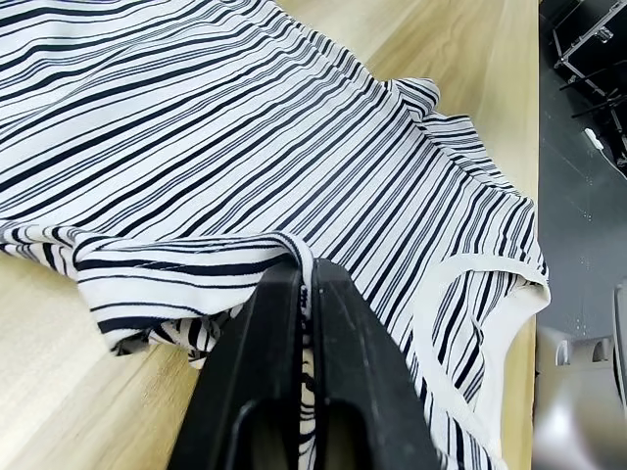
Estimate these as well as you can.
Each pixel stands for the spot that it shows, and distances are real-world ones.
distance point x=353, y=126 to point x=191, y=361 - 21 centimeters.
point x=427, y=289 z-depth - 20 centimeters.
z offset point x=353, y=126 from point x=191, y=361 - 12 centimeters.
